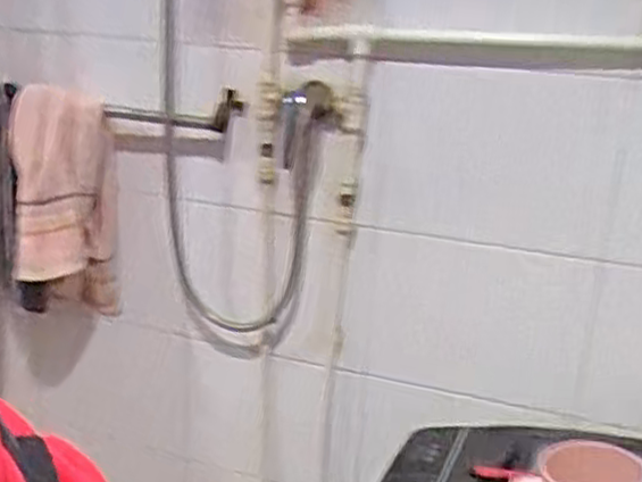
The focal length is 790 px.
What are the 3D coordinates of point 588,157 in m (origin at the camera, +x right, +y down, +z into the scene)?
(0.399, -0.125, 1.194)

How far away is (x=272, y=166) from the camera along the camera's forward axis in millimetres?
1121

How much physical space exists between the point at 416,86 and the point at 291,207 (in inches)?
10.01

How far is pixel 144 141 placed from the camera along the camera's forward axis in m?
1.14

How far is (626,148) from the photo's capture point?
1.15m

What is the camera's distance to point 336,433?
4.230ft

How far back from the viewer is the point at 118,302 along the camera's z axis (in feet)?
4.24

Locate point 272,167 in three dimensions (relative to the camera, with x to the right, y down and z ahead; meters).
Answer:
(-0.069, -0.104, 1.122)

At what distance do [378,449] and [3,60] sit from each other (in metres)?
0.84

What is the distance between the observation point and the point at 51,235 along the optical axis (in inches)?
48.70

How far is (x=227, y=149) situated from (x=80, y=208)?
266 mm

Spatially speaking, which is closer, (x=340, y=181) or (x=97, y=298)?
(x=340, y=181)

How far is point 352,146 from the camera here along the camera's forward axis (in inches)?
41.87

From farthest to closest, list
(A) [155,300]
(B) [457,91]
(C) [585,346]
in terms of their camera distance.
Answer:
1. (A) [155,300]
2. (C) [585,346]
3. (B) [457,91]

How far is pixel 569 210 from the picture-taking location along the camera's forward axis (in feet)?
4.43

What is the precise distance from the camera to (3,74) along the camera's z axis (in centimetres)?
119.4

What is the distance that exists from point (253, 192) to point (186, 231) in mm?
134

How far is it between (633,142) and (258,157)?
532 millimetres

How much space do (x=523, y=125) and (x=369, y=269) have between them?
30.1 cm

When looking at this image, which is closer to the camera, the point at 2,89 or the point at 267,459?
the point at 2,89

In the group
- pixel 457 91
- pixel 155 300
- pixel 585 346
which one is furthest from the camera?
pixel 155 300

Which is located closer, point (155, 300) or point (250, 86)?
point (250, 86)

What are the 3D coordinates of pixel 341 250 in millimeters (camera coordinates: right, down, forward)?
(30, 14, 1181)
